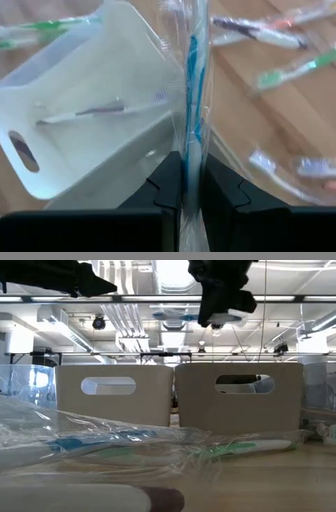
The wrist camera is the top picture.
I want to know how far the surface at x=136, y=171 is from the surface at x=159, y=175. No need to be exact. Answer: The surface at x=136, y=171 and the surface at x=159, y=175 sit about 0.22 meters from each other.
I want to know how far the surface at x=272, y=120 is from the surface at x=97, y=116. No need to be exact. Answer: The surface at x=272, y=120 and the surface at x=97, y=116 sit about 0.22 meters from each other.
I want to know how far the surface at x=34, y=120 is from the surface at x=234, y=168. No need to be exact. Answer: The surface at x=34, y=120 and the surface at x=234, y=168 sit about 0.26 meters from each other.
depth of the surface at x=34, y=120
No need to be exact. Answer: The camera sees the surface at x=34, y=120 at a depth of 0.29 meters.
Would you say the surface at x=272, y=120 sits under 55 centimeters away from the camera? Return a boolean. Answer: True
